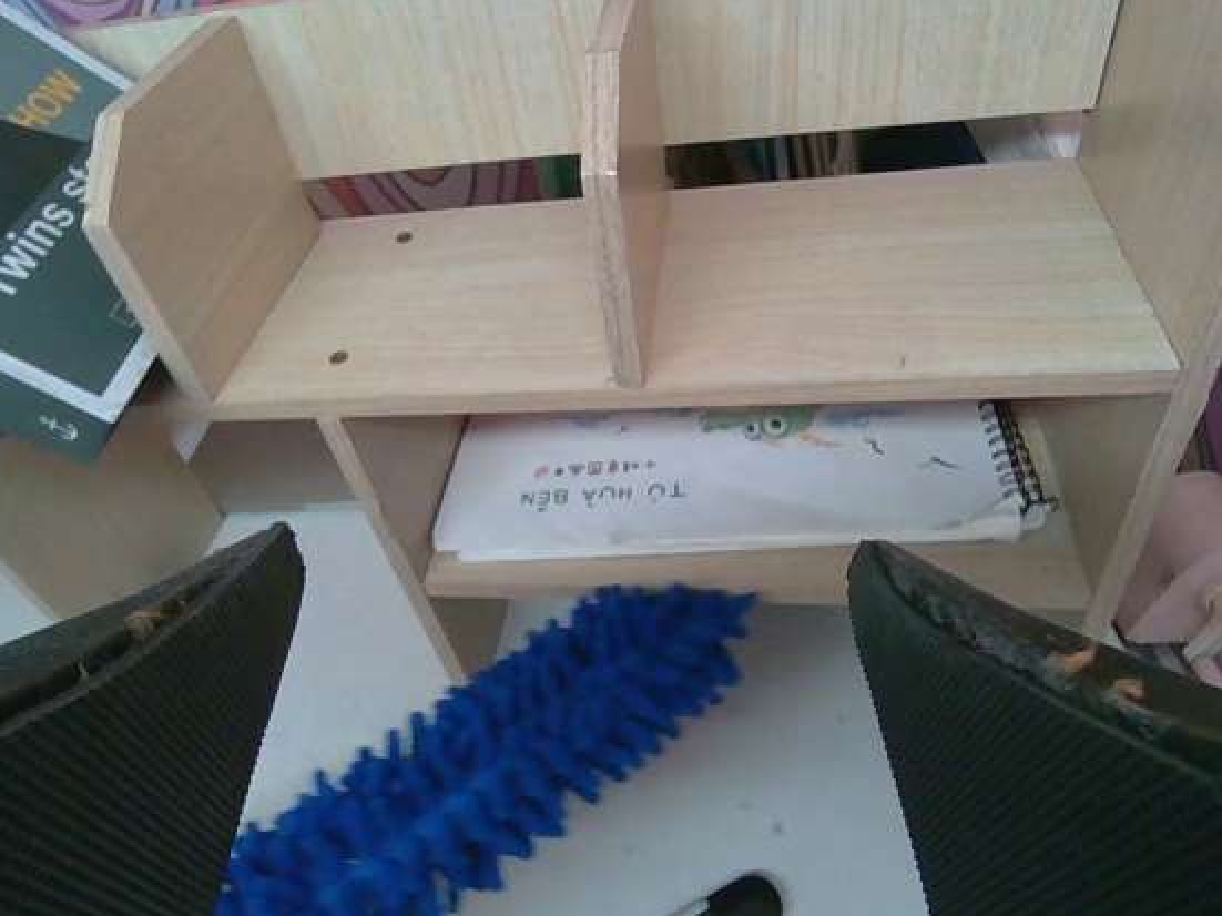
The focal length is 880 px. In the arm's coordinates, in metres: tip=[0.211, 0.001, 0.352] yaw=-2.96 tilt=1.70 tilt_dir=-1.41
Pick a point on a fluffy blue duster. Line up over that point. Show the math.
Fluffy blue duster: pixel (375, 857)
Spot straight below the gripper: (646, 815)
Error right in the image ≈ -0.106 m
Error up in the image ≈ 0.031 m (measured in the arm's xy plane; from this camera angle, the point appears below the landing spot)
Image right, in the arm's axes = (cos(yaw), sin(yaw)) = (cos(-2.96), sin(-2.96)) = (-0.984, -0.181)
Image up, in the arm's axes = (-sin(yaw), cos(yaw)) = (0.181, -0.984)
Move = error right × image right + error up × image up = -0.106 × (-0.984, -0.181) + 0.031 × (0.181, -0.984) = (0.110, -0.011) m
Goal = tip + move = (0.211, 0.001) + (0.110, -0.011) = (0.321, -0.010) m
Distance to move = √(0.110² + (-0.011)²) = 0.111 m
Lined up to begin with (within 0.02 m)? 0.111 ≥ 0.02, so no
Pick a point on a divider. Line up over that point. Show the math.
Divider: pixel (202, 225)
Spot straight below the gripper: (646, 815)
Error right in the image ≈ -0.169 m
Error up in the image ≈ 0.232 m
Image right, in the arm's axes = (cos(yaw), sin(yaw)) = (cos(-2.96), sin(-2.96)) = (-0.984, -0.181)
Image up, in the arm's axes = (-sin(yaw), cos(yaw)) = (0.181, -0.984)
Move = error right × image right + error up × image up = -0.169 × (-0.984, -0.181) + 0.232 × (0.181, -0.984) = (0.208, -0.198) m
Goal = tip + move = (0.211, 0.001) + (0.208, -0.198) = (0.419, -0.197) m
Distance to move = √(0.208² + (-0.198)²) = 0.287 m
Lined up to begin with (within 0.02 m)? 0.287 ≥ 0.02, so no
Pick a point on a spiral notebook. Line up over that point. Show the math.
Spiral notebook: pixel (613, 484)
Spot straight below the gripper: (646, 815)
Error right in the image ≈ -0.021 m
Error up in the image ≈ 0.220 m
Image right, in the arm's axes = (cos(yaw), sin(yaw)) = (cos(-2.96), sin(-2.96)) = (-0.984, -0.181)
Image up, in the arm's axes = (-sin(yaw), cos(yaw)) = (0.181, -0.984)
Move = error right × image right + error up × image up = -0.021 × (-0.984, -0.181) + 0.220 × (0.181, -0.984) = (0.060, -0.213) m
Goal = tip + move = (0.211, 0.001) + (0.060, -0.213) = (0.271, -0.212) m
Distance to move = √(0.060² + (-0.213)²) = 0.221 m
Lined up to begin with (within 0.02 m)? 0.221 ≥ 0.02, so no
